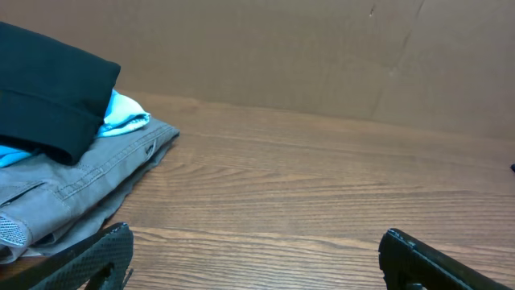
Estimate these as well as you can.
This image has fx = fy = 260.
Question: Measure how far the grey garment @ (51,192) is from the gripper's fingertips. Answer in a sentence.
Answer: From the fingertips, the distance to the grey garment @ (51,192) comes to 0.208 m.

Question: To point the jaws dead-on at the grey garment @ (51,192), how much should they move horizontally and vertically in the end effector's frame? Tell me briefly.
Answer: You'd move 0.171 m left and 0.056 m down.

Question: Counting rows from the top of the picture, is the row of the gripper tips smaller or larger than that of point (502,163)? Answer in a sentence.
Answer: The row number is larger for the gripper tips.

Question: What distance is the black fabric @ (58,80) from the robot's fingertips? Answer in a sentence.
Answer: The Euclidean distance from the gripper fingertips to the black fabric @ (58,80) is 0.307 m.

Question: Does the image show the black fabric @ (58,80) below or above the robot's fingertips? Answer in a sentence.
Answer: In the image, the black fabric @ (58,80) is above the robot's fingertips.

